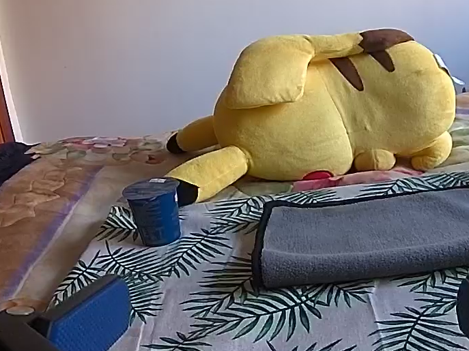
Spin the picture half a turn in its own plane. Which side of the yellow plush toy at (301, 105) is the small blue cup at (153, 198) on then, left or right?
Right.
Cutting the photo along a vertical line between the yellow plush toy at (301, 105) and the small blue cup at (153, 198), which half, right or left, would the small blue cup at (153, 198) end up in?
Left.
